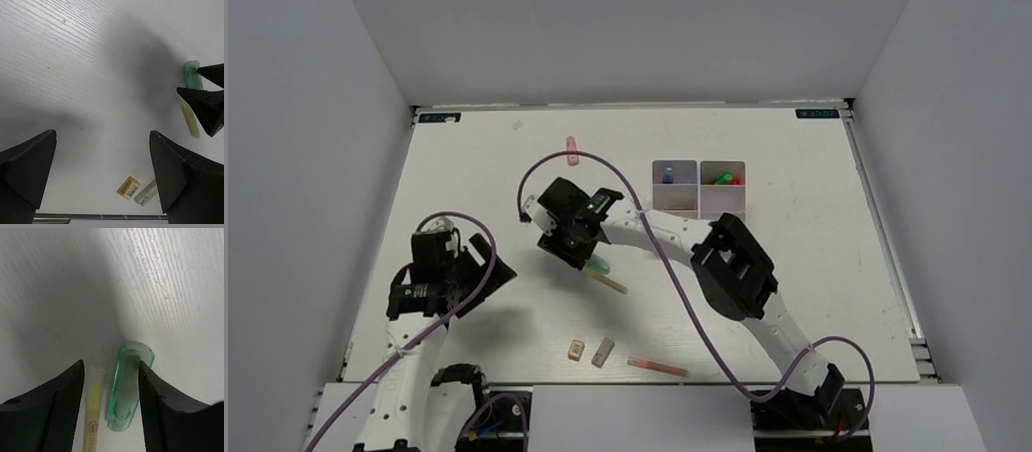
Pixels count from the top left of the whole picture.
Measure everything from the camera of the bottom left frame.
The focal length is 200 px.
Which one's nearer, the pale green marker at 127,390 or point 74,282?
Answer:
Point 74,282 is nearer the lens.
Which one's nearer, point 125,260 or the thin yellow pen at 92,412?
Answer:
Point 125,260 is nearer the lens.
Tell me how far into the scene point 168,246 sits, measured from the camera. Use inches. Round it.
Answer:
It's about 5 in away.
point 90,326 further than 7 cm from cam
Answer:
Yes
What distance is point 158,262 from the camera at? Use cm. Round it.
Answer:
Maybe 13 cm.
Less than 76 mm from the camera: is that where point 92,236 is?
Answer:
No
